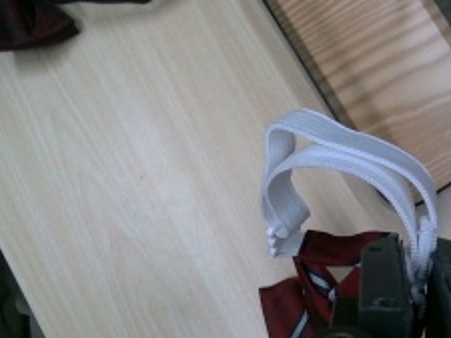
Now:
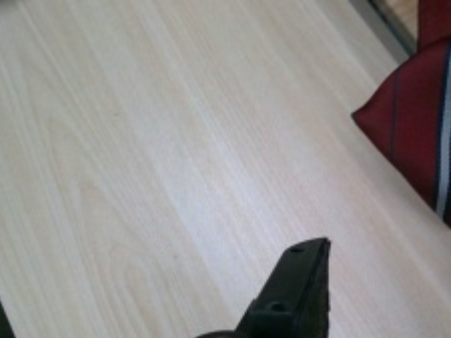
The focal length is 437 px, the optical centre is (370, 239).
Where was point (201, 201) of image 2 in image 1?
[211, 253]
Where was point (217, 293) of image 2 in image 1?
[224, 320]
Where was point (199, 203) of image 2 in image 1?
[209, 254]
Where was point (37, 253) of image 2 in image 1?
[67, 285]
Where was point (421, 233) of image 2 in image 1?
hidden
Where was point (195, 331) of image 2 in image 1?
out of view
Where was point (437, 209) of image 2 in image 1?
hidden
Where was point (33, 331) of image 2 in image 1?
out of view
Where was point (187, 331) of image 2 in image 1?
out of view
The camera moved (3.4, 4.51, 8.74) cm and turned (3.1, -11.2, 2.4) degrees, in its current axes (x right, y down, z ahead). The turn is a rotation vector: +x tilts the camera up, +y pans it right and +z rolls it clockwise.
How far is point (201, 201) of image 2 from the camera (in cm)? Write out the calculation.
In image 1: (211, 253)
Lens distortion: small
Corrected for the turn = (211, 253) rotated by (-3.1, 11.2, -2.4) degrees = (303, 280)
Shift in x = 303 - 201 = 102 px
Pixels from centre = 303 - 370 = -67 px
Depth = (focal length · move right - pixels from centre · move ahead) / shift = (437 · 3.4 - (-67) · 8.74) / 102 = (1485.8 - (-585.58)) / 102 = 2071.38 / 102 = 20.3 cm
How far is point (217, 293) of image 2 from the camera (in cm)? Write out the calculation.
In image 1: (224, 320)
Lens distortion: small
Corrected for the turn = (224, 320) rotated by (-3.1, 11.2, -2.4) degrees = (317, 345)
Shift in x = 317 - 217 = 100 px
Pixels from centre = 317 - 370 = -53 px
Depth = (focal length · move right - pixels from centre · move ahead) / shift = (437 · 3.4 - (-53) · 8.74) / 100 = (1485.8 - (-463.22)) / 100 = 1949.02 / 100 = 19.5 cm
